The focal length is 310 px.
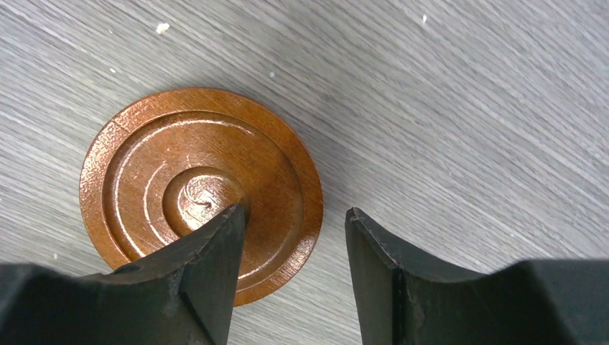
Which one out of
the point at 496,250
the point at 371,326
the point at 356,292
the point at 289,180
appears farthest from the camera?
the point at 496,250

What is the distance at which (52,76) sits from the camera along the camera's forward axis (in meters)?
0.131

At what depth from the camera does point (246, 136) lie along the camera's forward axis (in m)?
0.138

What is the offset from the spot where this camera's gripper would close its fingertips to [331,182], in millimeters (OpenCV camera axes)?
(18, -15, 5)

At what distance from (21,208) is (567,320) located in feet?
0.651

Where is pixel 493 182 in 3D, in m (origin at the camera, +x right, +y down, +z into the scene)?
(0.100, 0.003, 0.160)

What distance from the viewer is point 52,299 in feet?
0.128

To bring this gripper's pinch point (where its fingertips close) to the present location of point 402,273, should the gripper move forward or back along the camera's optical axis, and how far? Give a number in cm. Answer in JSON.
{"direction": "back", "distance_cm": 7.8}

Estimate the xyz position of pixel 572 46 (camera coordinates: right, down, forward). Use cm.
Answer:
(12.5, -6.0, 14.2)

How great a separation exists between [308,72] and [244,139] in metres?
0.041

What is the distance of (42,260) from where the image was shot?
0.156 m

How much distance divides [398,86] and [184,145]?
3.95 inches

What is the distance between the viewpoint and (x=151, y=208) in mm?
144

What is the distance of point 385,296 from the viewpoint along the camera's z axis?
0.271 ft

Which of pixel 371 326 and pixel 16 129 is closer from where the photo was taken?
pixel 371 326

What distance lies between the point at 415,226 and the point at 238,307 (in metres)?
0.107

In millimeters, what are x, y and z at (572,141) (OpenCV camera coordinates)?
(138, -18, 156)

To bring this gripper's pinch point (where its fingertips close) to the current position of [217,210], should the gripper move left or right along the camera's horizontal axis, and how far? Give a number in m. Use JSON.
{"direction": "left", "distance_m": 0.037}

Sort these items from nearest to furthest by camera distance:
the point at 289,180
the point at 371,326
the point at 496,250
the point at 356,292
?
the point at 371,326, the point at 356,292, the point at 289,180, the point at 496,250

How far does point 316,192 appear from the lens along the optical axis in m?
0.146

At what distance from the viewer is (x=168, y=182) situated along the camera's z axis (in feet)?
0.464

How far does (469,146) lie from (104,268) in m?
0.196

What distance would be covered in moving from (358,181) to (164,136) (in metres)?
0.093

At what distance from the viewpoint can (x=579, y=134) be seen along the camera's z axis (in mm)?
155

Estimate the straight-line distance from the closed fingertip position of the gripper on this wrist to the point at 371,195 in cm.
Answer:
4.1

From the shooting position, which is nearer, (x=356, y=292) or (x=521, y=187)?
(x=356, y=292)
